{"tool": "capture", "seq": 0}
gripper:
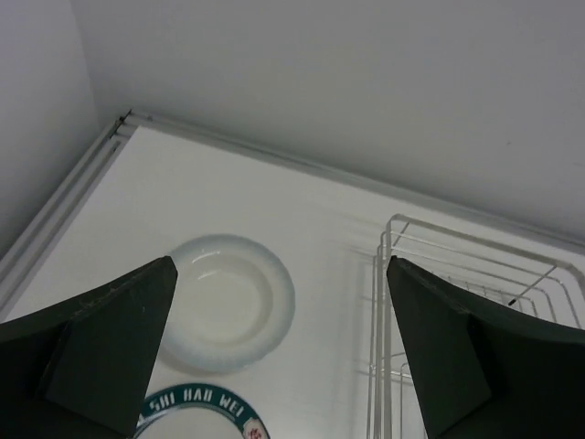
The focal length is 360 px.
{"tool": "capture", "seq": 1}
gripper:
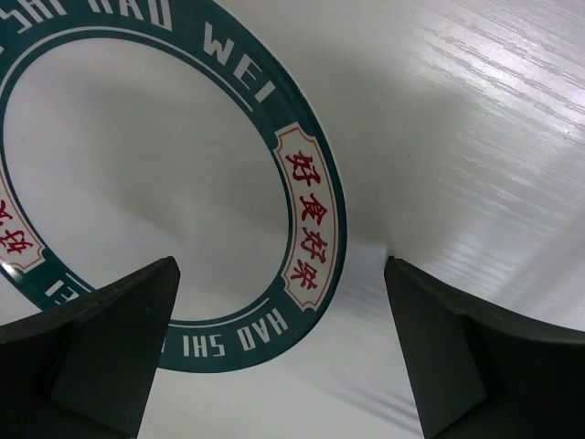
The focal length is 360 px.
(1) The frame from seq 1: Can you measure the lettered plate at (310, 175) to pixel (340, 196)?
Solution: 1.3 centimetres
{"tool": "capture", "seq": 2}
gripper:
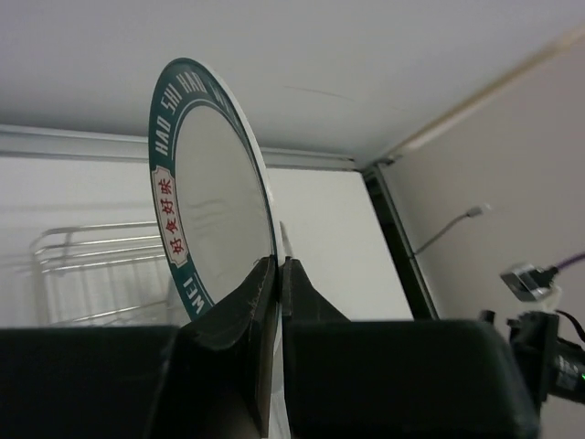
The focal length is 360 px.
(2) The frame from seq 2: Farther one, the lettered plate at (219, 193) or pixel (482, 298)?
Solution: pixel (482, 298)
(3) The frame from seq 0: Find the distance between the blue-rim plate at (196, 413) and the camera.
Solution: 38.4 centimetres
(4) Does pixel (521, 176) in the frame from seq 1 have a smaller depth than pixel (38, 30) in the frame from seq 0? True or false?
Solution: true
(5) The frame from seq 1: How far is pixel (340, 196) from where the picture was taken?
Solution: 12.4 centimetres
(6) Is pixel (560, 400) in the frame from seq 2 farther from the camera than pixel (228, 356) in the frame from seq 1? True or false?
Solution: true
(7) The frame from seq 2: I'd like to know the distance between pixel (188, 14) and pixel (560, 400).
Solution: 101.5 centimetres
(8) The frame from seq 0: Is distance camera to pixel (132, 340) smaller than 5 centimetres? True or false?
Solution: false
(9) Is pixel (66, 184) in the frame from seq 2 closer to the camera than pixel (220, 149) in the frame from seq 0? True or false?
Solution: true
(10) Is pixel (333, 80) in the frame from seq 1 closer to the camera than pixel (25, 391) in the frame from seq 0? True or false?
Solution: false
